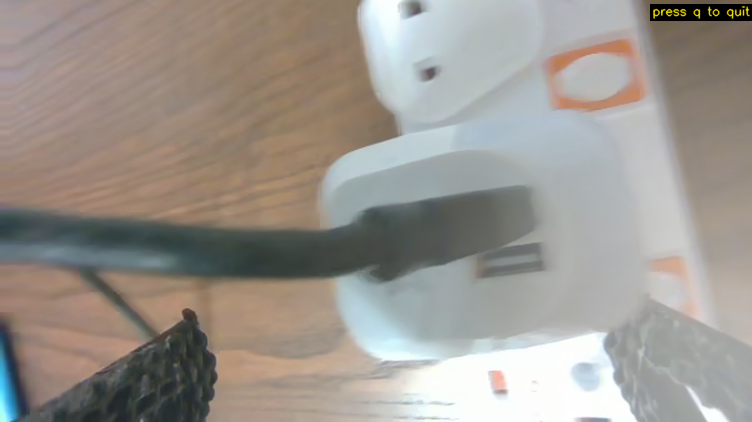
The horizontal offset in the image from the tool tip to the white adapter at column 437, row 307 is 0.01 metres right.
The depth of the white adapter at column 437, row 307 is 0.08 metres.
